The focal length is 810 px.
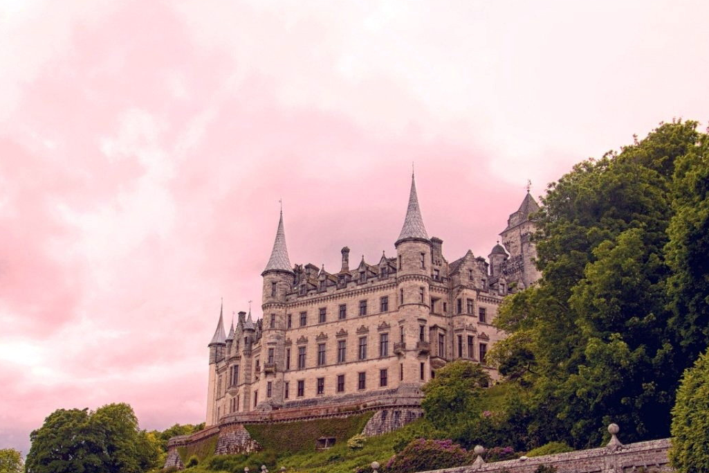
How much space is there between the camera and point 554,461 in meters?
29.7

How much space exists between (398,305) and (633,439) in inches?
1821

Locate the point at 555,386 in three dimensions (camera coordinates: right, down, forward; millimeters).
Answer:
(8088, 6063, 32344)

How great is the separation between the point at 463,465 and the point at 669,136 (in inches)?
681

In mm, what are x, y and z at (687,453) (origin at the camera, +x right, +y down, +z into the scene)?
(5292, 3466, 12766)

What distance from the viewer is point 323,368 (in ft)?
257

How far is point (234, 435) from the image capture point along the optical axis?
222 ft

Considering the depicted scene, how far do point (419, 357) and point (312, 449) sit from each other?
533 inches

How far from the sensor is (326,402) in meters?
73.5

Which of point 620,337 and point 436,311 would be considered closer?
point 620,337

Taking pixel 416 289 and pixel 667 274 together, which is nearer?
pixel 667 274

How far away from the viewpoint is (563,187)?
35400 millimetres

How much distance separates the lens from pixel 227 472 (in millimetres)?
61770

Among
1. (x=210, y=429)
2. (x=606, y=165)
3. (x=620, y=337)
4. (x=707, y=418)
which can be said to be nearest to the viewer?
(x=707, y=418)

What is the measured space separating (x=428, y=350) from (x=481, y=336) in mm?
6825

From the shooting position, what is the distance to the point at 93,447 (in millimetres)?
75009

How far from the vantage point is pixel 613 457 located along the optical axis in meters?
27.2

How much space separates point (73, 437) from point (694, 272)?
2513 inches

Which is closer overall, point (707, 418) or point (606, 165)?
point (707, 418)

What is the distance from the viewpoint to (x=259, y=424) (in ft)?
224

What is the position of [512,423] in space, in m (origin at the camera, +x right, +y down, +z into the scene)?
(8.22, 9.73, 41.60)

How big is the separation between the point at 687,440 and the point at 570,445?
2280 cm

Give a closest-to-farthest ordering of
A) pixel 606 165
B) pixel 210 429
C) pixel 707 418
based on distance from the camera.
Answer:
pixel 707 418 → pixel 606 165 → pixel 210 429
